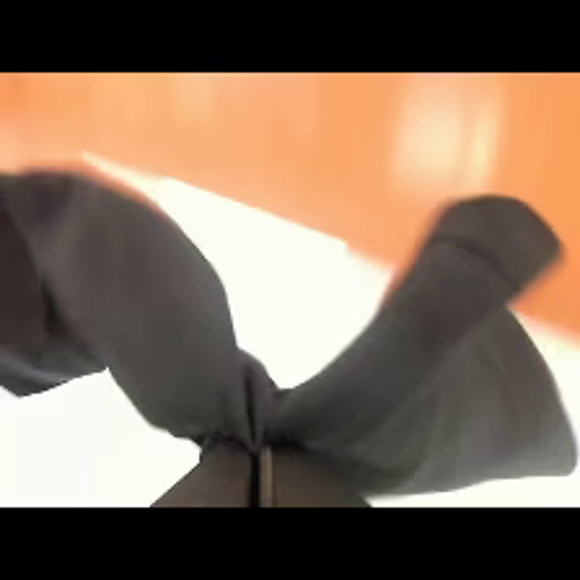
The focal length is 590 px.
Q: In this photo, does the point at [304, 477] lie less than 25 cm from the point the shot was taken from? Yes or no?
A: Yes
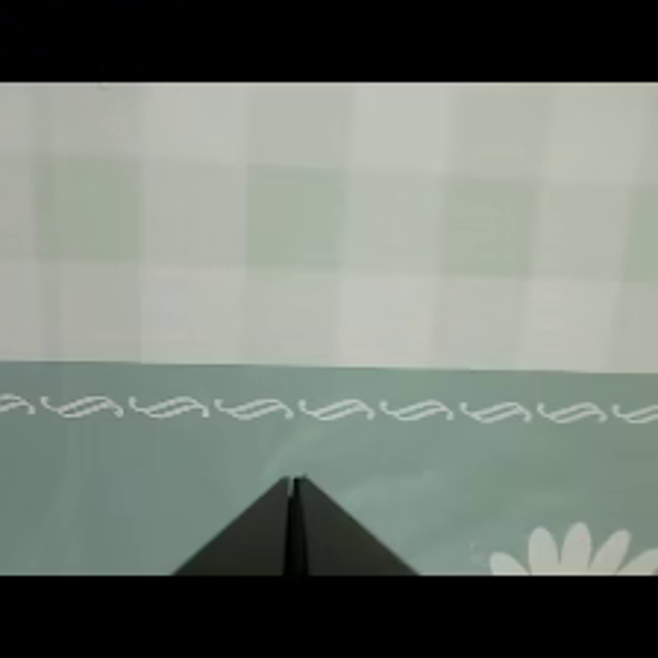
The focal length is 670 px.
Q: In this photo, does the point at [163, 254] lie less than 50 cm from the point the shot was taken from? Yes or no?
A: Yes
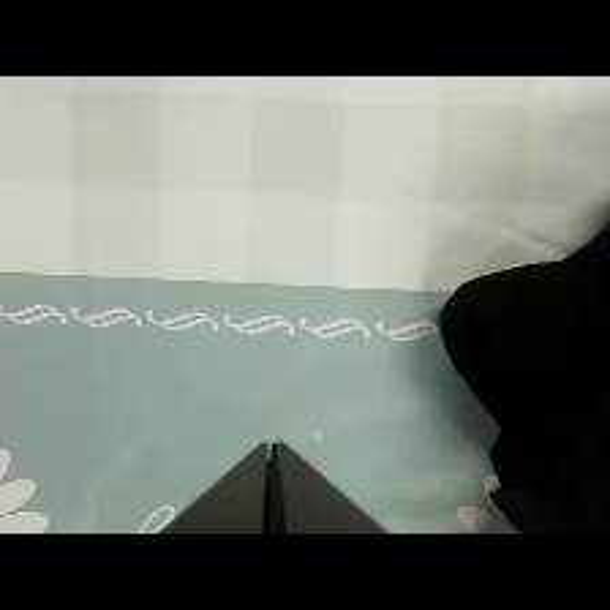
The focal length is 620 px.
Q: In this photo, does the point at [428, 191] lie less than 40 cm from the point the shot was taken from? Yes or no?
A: Yes
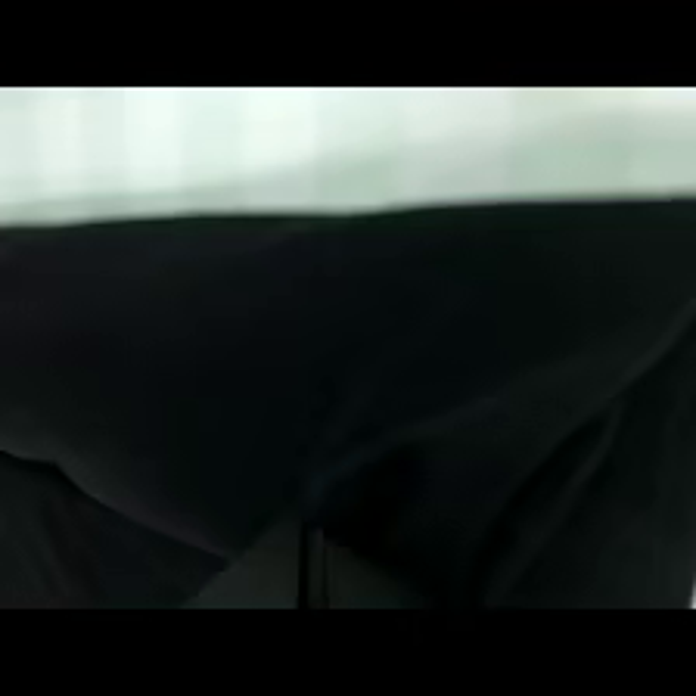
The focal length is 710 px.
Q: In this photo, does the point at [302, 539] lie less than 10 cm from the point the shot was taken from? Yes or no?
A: No
